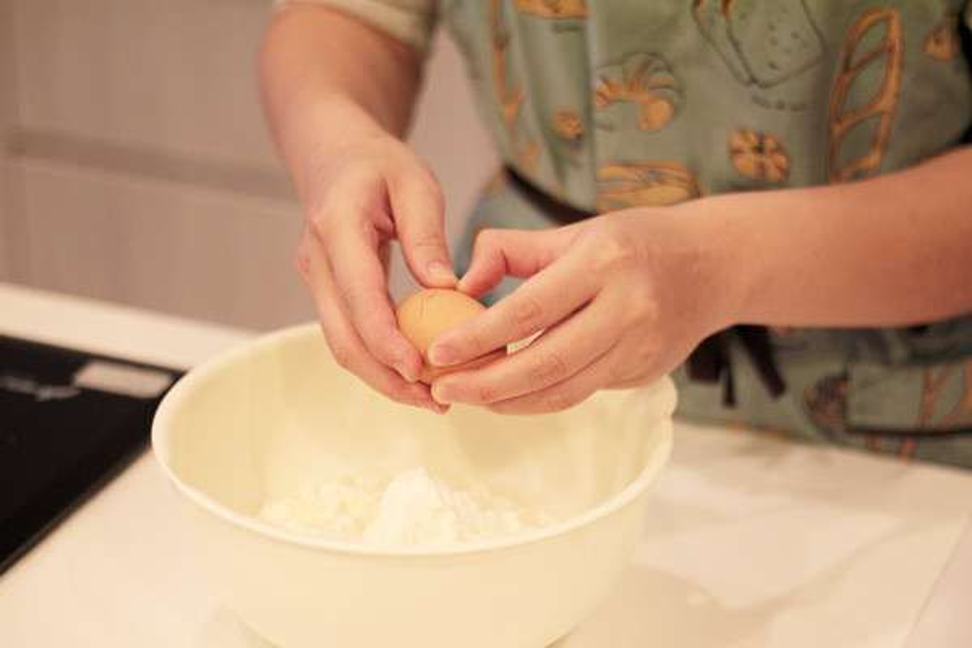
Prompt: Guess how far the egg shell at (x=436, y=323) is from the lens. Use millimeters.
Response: 978

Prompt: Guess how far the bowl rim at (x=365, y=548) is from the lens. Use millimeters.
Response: 890

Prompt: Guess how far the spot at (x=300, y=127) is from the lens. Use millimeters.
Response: 1181

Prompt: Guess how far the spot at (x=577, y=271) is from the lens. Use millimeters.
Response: 959

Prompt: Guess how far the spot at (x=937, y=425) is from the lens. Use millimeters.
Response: 1281

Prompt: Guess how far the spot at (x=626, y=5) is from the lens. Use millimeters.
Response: 1172

